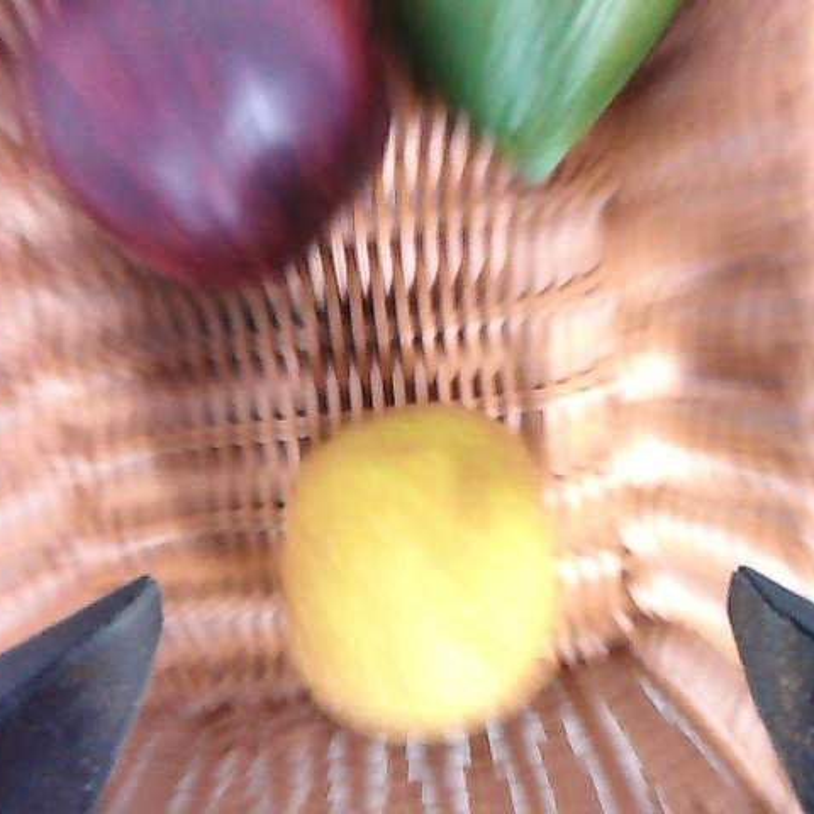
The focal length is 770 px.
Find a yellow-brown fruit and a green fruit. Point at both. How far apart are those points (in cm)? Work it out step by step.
Yellow-brown fruit: at (421, 568), depth ≈ 14.0 cm
Green fruit: at (529, 58), depth ≈ 12.3 cm
Offset in the image plane ≈ 8.7 cm
Depth offset = 14.0 - 12.3 = 1.7 cm
Distance = sqrt(offset in the image plane^2 + depth offset^2) = sqrt(8.7^2 + 1.7^2) = 8.9 cm
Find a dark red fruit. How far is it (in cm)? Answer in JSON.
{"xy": [207, 128], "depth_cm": 11.3}
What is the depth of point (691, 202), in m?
0.144
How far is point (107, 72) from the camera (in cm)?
11.0
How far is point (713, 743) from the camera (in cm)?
17.0
